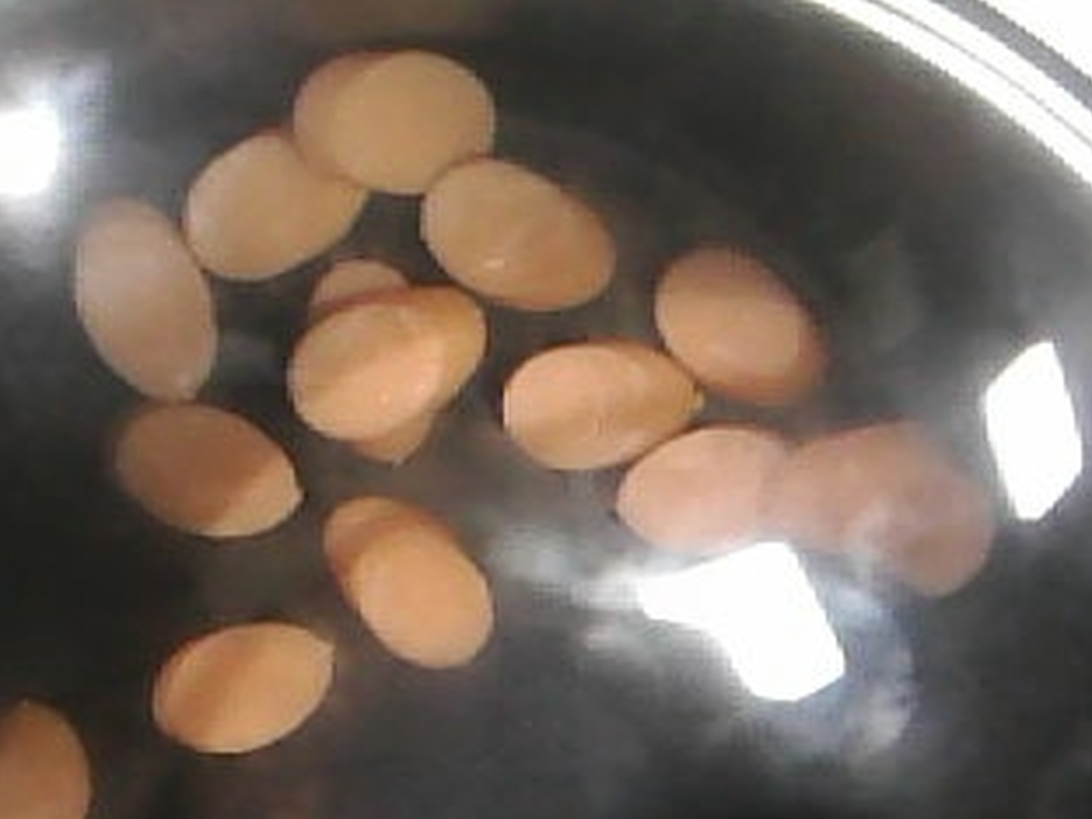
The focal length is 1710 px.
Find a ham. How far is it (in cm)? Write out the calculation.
Position in the image: (383, 372)
Edges: (326, 437), (437, 288)
Size in pixels = √((437 - 326)² + (437 - 288)²) = 186 px
Actual size ≈ 2.4 cm
Depth = focal length × actual size / size in pixels = 1710 × 2.4 / 186 = 22.1 cm
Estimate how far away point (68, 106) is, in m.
0.190
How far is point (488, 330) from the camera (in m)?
0.223
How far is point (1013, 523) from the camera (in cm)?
21.2
